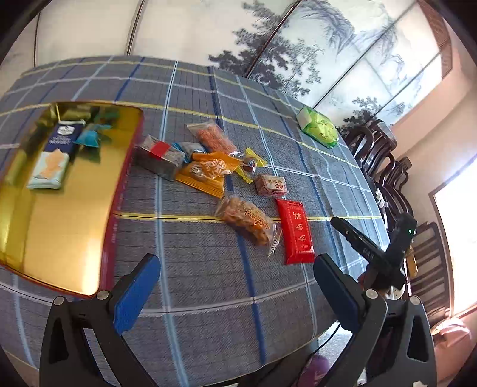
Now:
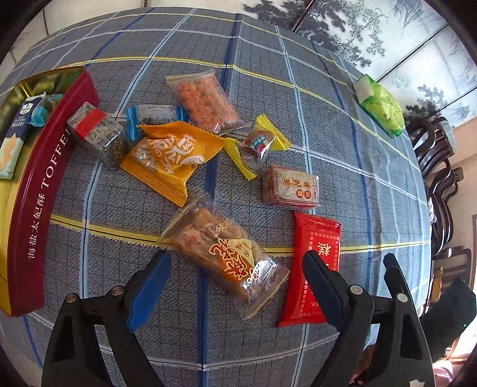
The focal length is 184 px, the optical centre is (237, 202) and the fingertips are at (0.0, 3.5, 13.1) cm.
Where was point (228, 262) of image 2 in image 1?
[254, 219]
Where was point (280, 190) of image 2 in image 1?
[267, 185]
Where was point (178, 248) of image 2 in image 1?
[224, 220]
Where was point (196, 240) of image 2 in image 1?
[236, 210]
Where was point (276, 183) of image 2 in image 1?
[265, 182]
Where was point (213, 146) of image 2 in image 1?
[233, 164]
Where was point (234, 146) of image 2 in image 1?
[239, 166]
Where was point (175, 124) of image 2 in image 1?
[215, 153]
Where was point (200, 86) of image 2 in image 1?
[211, 132]
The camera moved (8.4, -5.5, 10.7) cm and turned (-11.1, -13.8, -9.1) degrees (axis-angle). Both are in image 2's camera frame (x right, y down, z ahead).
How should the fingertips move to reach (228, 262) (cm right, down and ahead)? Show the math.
In image 1: (254, 219)
Lens distortion: small
With the camera's turn undone = (254, 219) rotated by (11.1, 13.8, 9.1) degrees = (300, 189)
Shift in y = 189 - 262 = -73 px
Pixels from centre = 189 - 202 = -13 px
Depth = (focal length × move down - pixels from centre × move ahead) / shift = (184 × (-5.5) - (-13) × 10.7) / (-73) = (-1012 - (-139.1)) / (-73) = -872.9 / (-73) = 12.0 cm
Right of the camera ≈ -0.6 cm
Down from the camera ≈ 4.1 cm
Offset = (right, down, depth) - fingertips = (-0.6, 4.1, 12.0) - (0.0, 3.5, 13.1) = (-0.6, 0.6, -1.1) cm
Between the fingers? yes
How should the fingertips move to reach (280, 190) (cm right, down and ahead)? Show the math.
In image 1: (267, 185)
Lens distortion: small
With the camera's turn undone = (267, 185) rotated by (11.1, 13.8, 9.1) degrees = (323, 155)
Shift in x = 323 - 280 = 43 px
Pixels from centre = 323 - 237 = 86 px
Depth = (focal length × move right - pixels from centre × move ahead) / shift = (184 × 8.4 - 86 × 10.7) / 43 = (1545.6 - 920.2) / 43 = 625.4 / 43 = 14.5 cm
Right of the camera = (x - centre x) × depth / focal length = (280 - 237) × 14.5 / 184 = 3.4 cm
Down from the camera = (y - centre y) × depth / focal length = (190 - 202) × 14.5 / 184 = -0.9 cm
Offset = (right, down, depth) - fingertips = (3.4, -0.9, 14.5) - (0.0, 3.5, 13.1) = (3.4, -4.4, 1.4) cm
Between the fingers? no
